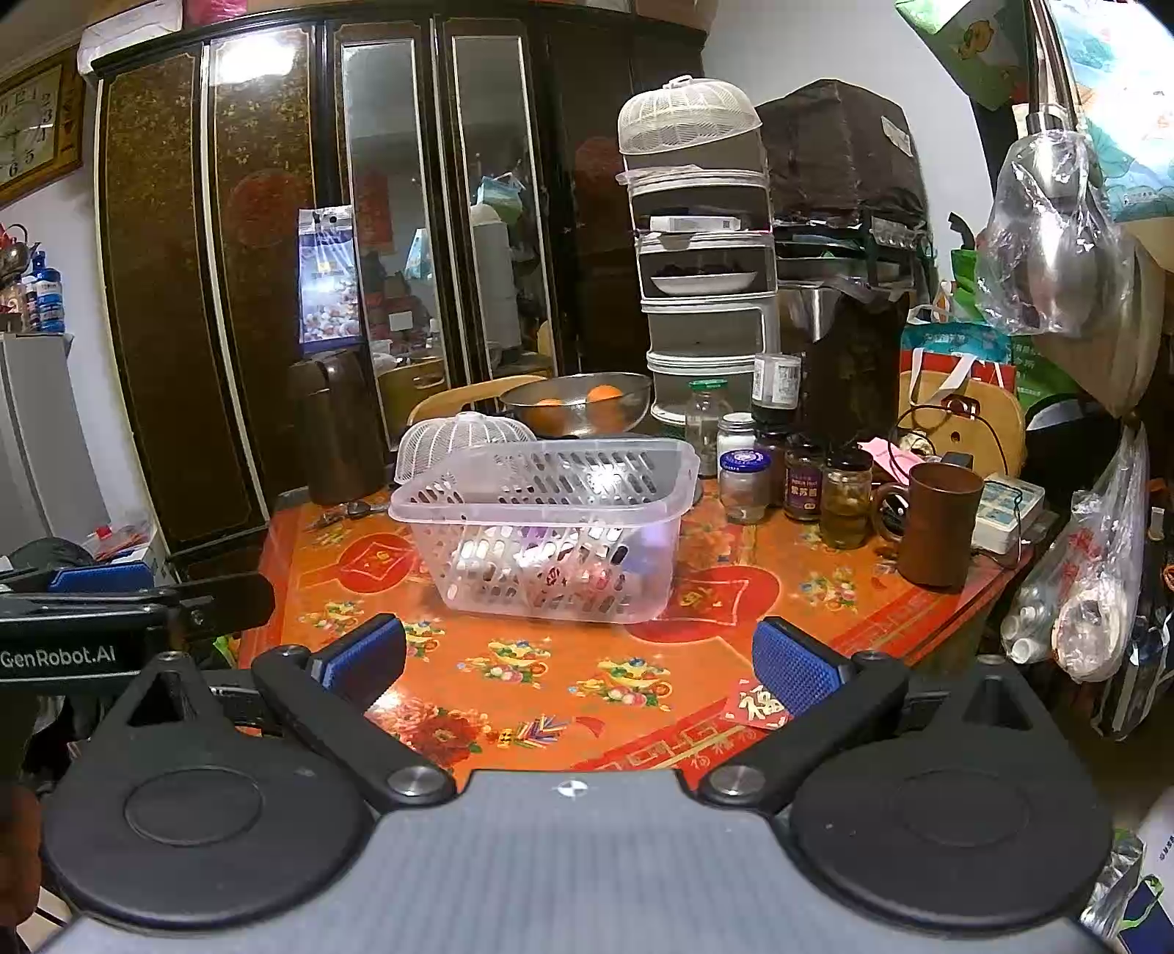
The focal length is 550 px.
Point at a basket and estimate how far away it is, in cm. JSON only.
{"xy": [544, 528], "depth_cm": 47.0}
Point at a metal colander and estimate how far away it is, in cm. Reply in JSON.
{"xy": [430, 442], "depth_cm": 76.2}
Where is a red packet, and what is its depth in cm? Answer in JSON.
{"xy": [752, 707], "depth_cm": 38.8}
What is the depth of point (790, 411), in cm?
69.2
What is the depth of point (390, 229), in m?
1.265
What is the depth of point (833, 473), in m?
0.568
